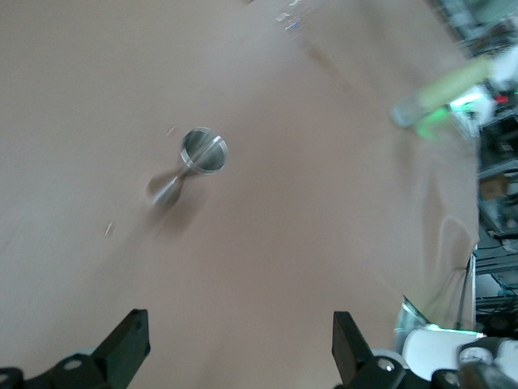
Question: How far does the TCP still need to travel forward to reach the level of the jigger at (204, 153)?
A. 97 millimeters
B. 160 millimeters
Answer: B. 160 millimeters

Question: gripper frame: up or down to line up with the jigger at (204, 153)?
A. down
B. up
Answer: B. up

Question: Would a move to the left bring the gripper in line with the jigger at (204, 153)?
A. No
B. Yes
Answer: B. Yes

